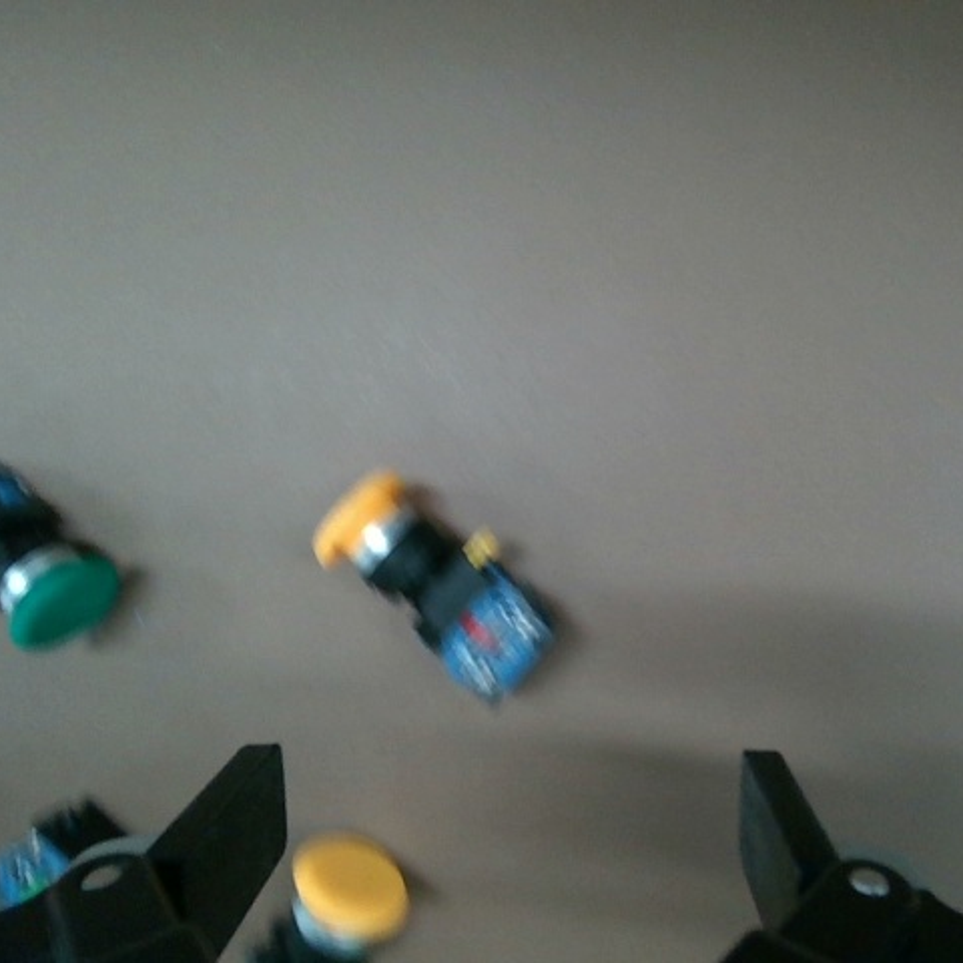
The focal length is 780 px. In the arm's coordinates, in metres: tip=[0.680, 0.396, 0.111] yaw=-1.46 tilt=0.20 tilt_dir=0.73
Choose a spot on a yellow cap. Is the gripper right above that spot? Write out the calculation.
Yellow cap: pixel (350, 891)
Going straight down, the gripper lands at: (573, 667)
Gap right in the picture ≈ -0.072 m
Gap up in the picture ≈ -0.069 m
Picture right, in the arm's axes = (cos(yaw), sin(yaw)) = (cos(-1.46), sin(-1.46)) = (0.111, -0.994)
Picture up, in the arm's axes = (-sin(yaw), cos(yaw)) = (0.994, 0.111)
Move = gap right * picture right + gap up * picture up = -0.072 * (0.111, -0.994) + (-0.069) * (0.994, 0.111) = (-0.077, 0.064) m
Target = tip + move = (0.680, 0.396) + (-0.077, 0.064) = (0.603, 0.460) m
Distance to move = sqrt((-0.077)^2 + 0.064^2) = 0.100 m
Lined up (within 0.02 m)? 0.100 >= 0.02, so no
